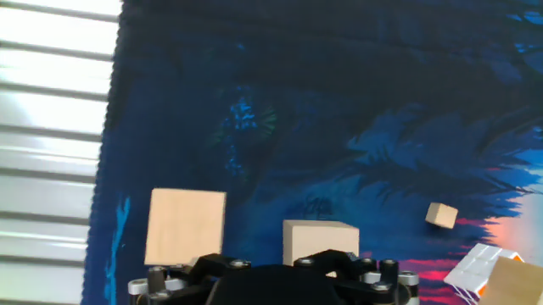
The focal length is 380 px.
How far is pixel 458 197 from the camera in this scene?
40.9cm

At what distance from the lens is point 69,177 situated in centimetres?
37.1

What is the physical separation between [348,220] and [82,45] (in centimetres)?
32.0

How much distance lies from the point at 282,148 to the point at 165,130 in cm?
11.9

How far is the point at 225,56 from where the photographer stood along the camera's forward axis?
0.395m

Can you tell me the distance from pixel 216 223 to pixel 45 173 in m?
0.182

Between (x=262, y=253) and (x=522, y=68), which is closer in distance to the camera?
(x=262, y=253)

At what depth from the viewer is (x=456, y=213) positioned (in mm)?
386

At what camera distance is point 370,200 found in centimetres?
39.9

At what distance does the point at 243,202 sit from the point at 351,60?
18.8 centimetres

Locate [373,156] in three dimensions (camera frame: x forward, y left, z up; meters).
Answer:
(0.403, -0.104, 0.002)

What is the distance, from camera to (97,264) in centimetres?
36.7

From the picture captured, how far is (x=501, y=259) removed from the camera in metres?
0.346

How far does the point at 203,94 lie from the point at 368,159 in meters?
0.184

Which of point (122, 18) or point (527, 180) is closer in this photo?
point (122, 18)

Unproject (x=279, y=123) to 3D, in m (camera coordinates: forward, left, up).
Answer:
(0.395, -0.005, 0.036)

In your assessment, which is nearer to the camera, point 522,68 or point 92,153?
point 92,153

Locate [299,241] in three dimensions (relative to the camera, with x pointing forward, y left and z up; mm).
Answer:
(328, -22, -72)

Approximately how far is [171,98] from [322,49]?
165 millimetres

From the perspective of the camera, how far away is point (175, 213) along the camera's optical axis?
0.320 m

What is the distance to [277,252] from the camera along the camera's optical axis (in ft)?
1.264
